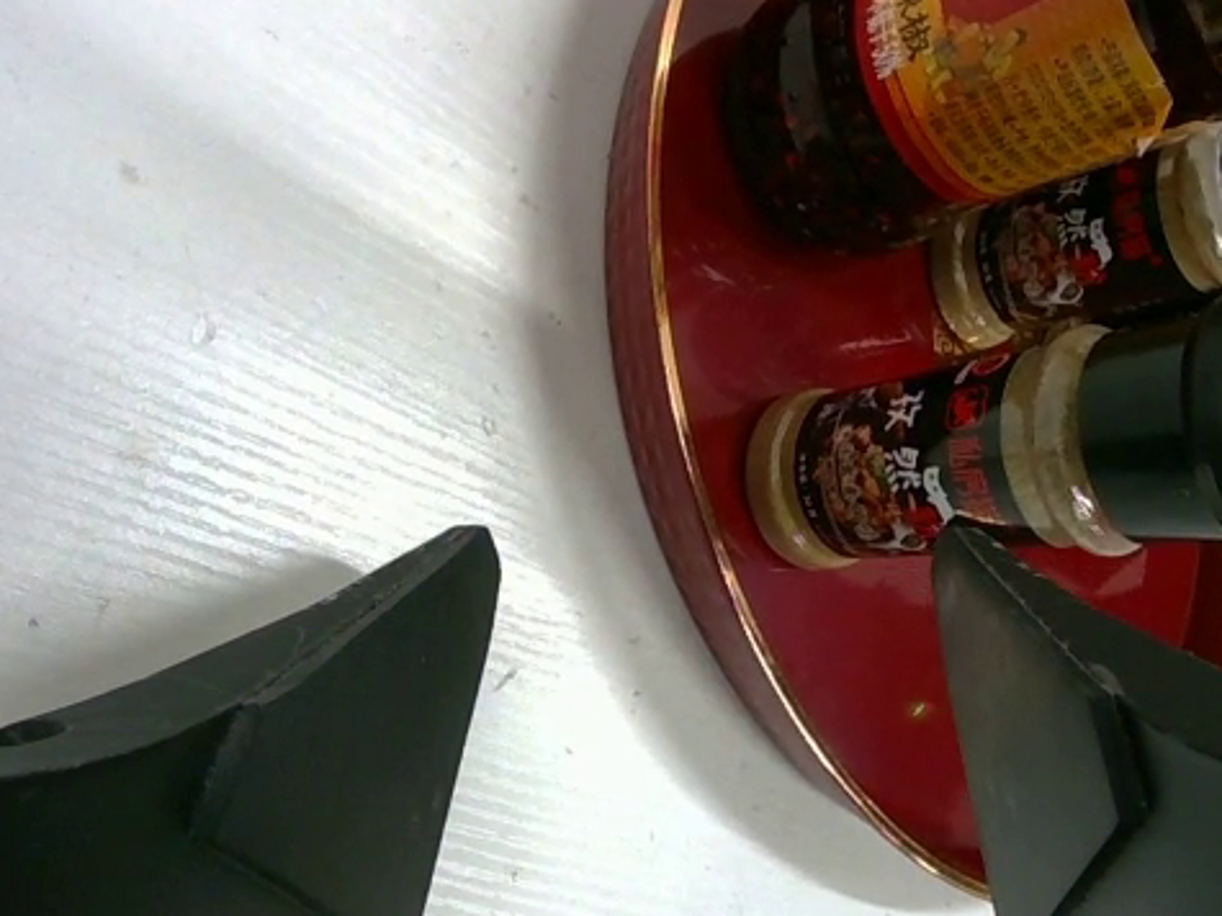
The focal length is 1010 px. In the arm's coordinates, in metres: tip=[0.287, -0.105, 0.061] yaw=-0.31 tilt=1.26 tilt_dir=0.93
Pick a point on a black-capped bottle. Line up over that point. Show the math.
Black-capped bottle: at (1043, 451)
Spot straight below the gripper: (530, 574)
Gap right in the image ≈ 0.047 m
Gap up in the image ≈ 0.018 m
Image right, in the arm's axes = (cos(yaw), sin(yaw)) = (cos(-0.31), sin(-0.31)) = (0.952, -0.305)
Image up, in the arm's axes = (-sin(yaw), cos(yaw)) = (0.305, 0.952)
Move = gap right * image right + gap up * image up = 0.047 * (0.952, -0.305) + 0.018 * (0.305, 0.952) = (0.050, 0.003) m
Target = tip + move = (0.287, -0.105) + (0.050, 0.003) = (0.337, -0.102) m
Distance to move = sqrt(0.050^2 + 0.003^2) = 0.050 m
Already lined up (within 0.02 m)? 0.050 >= 0.02, so no
